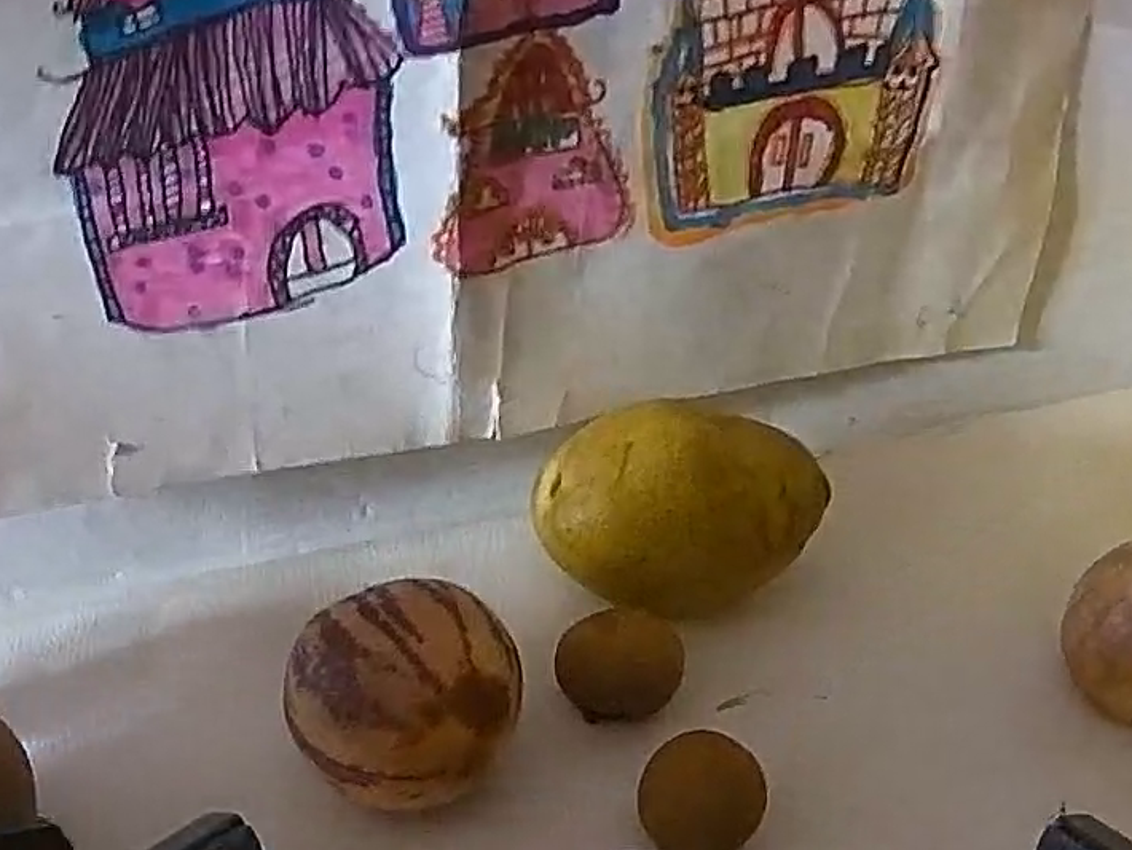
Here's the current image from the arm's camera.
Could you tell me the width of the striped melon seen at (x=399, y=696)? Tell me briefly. The span of the striped melon seen at (x=399, y=696) from edge to edge is 4.8 centimetres.
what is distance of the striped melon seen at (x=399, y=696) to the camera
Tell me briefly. In camera coordinates, the striped melon seen at (x=399, y=696) has a depth of 23.0 centimetres.
